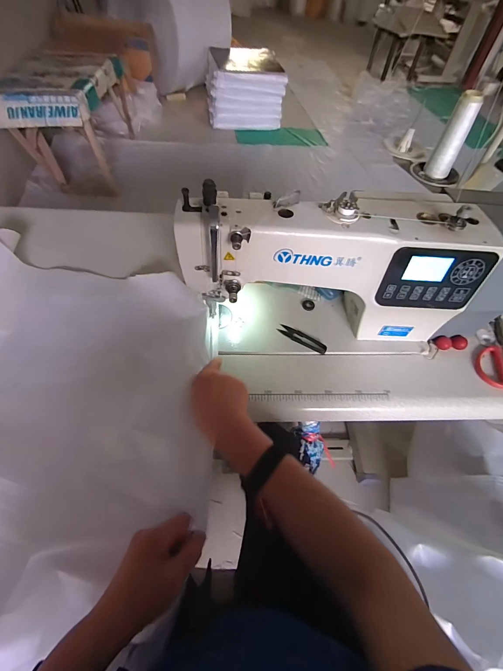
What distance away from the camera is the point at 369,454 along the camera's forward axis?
116.9 cm

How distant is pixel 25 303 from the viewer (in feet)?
1.82

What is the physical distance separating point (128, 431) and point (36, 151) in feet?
7.45

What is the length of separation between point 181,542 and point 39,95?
2.27 meters

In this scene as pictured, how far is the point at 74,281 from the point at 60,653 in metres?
0.52

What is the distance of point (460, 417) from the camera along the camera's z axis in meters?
0.54

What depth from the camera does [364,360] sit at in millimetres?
584

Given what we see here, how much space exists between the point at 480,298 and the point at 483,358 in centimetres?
12.5

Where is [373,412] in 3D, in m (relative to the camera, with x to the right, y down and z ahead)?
(0.209, 0.131, 0.539)

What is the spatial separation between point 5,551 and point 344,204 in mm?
594

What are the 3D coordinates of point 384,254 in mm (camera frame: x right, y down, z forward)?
(186, -114, 442)

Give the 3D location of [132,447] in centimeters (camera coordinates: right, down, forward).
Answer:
(-16.3, 15.4, 43.6)

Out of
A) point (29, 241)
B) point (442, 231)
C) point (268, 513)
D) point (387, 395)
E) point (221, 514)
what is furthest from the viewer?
point (221, 514)

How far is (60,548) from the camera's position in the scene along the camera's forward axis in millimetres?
373

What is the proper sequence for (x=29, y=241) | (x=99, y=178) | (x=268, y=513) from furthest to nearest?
(x=99, y=178), (x=29, y=241), (x=268, y=513)

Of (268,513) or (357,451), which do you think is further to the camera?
(357,451)

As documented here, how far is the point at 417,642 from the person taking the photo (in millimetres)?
275

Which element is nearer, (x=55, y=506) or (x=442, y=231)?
(x=55, y=506)

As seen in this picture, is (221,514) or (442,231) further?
(221,514)

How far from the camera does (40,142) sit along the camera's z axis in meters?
1.92

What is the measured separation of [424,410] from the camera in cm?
53.6

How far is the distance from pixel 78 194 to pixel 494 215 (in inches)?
86.70

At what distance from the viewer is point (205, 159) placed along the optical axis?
2.28 metres
